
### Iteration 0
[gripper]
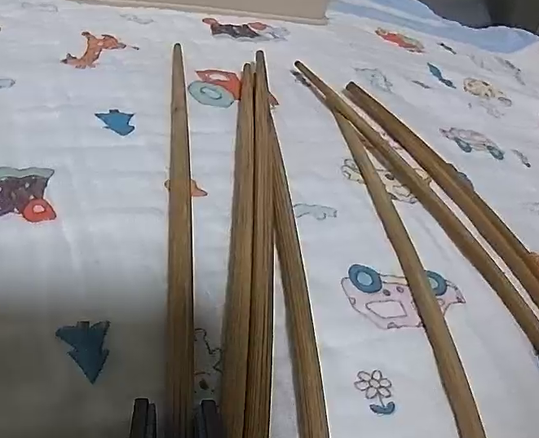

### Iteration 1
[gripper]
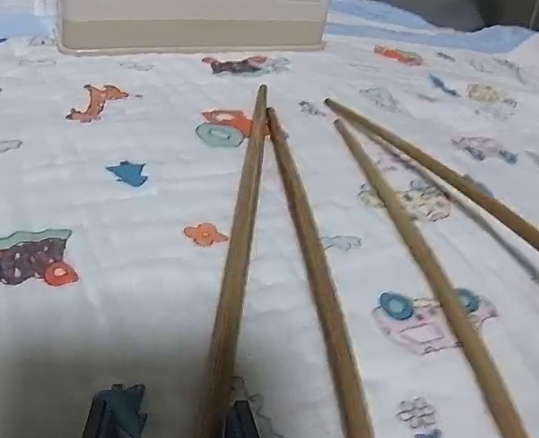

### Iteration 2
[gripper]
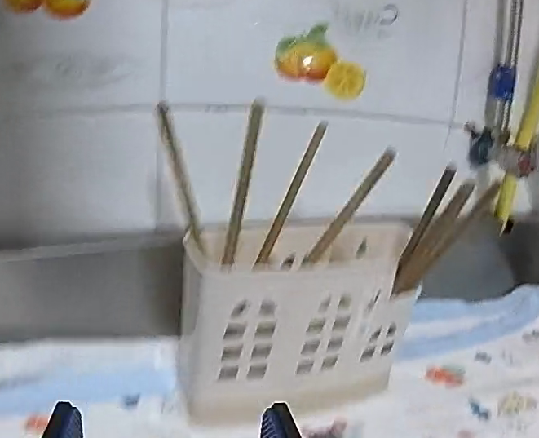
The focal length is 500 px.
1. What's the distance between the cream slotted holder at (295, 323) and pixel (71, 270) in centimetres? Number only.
18.7
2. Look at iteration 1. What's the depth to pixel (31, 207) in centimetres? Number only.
17.5
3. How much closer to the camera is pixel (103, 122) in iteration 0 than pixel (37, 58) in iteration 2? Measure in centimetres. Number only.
14.8
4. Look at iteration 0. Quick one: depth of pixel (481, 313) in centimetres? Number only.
19.4
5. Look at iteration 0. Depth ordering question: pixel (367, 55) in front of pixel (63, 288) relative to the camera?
No
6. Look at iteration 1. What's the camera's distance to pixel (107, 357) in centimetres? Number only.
13.4
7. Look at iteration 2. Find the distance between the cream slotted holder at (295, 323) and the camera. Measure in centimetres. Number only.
35.7
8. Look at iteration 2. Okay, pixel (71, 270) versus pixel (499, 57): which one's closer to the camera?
pixel (71, 270)
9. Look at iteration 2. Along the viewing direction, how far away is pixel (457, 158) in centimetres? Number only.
57.4
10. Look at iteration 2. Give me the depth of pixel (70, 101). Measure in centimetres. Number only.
37.0
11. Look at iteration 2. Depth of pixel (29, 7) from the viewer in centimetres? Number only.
32.8
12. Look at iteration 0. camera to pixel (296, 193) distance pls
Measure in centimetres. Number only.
20.4
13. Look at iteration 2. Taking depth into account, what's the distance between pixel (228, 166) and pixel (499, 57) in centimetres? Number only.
37.0
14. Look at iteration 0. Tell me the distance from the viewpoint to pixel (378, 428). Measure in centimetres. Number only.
14.1
